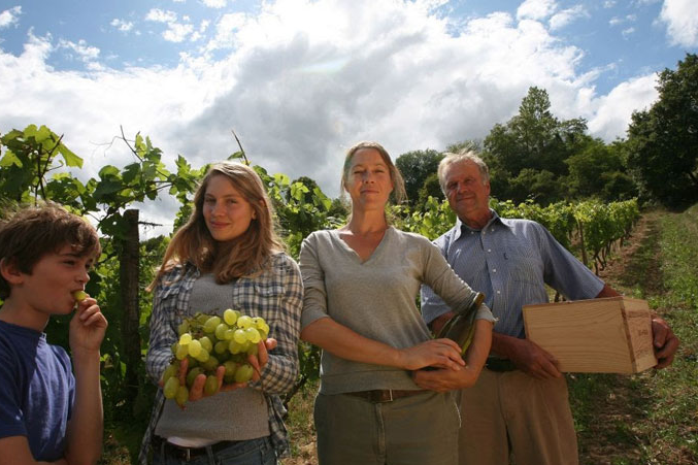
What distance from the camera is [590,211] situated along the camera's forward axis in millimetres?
16169

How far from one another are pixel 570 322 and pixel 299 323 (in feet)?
4.38

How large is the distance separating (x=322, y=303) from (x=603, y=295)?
174 centimetres

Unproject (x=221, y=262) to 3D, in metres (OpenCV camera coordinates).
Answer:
(-0.51, 0.12, 1.94)

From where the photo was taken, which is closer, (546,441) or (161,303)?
(161,303)

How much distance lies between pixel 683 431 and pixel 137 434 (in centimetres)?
486

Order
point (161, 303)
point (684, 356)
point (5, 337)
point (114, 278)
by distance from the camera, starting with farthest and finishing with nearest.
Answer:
point (684, 356) → point (114, 278) → point (161, 303) → point (5, 337)

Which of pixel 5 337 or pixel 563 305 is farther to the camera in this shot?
pixel 563 305

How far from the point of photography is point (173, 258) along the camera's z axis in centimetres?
208

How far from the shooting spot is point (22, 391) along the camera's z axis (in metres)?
1.41

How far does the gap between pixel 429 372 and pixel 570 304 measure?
2.77 feet

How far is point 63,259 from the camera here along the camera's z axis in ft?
5.23

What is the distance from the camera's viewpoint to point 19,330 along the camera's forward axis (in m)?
1.50

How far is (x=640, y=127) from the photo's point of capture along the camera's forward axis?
1846 inches

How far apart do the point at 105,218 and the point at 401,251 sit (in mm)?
1633

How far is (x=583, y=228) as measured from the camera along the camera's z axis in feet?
48.2

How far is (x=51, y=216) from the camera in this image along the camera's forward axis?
160cm

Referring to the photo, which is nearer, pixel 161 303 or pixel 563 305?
pixel 161 303

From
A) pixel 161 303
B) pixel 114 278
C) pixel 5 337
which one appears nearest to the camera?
pixel 5 337

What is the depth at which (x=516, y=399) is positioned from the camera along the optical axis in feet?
8.69

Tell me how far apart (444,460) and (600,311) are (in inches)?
38.9

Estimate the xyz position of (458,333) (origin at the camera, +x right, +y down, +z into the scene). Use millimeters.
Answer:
(495, 454, 2213)

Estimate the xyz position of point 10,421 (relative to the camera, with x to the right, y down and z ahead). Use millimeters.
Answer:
(-864, 480, 1282)
